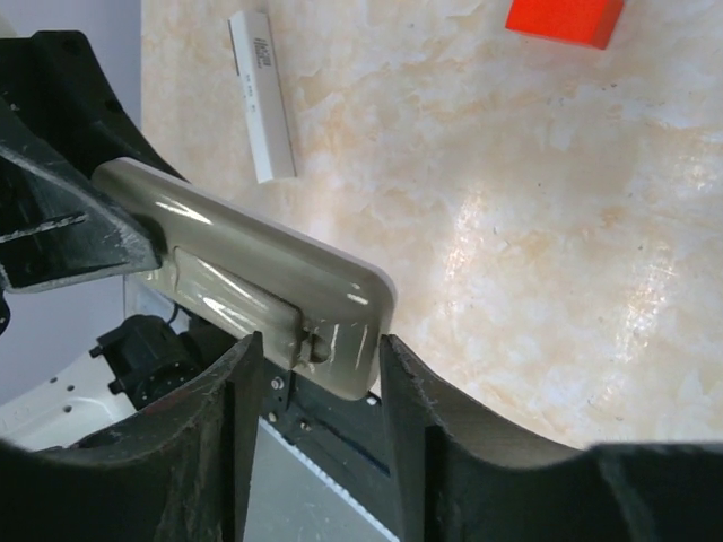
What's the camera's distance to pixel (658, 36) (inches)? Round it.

About 10 inches.

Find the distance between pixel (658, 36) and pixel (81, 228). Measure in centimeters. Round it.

About 29 centimeters.

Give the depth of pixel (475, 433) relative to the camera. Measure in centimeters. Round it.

About 8 centimeters.

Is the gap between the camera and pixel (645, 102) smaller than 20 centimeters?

No.

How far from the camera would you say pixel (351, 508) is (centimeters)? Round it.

About 48 centimeters.

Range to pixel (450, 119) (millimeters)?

About 344 millimeters.

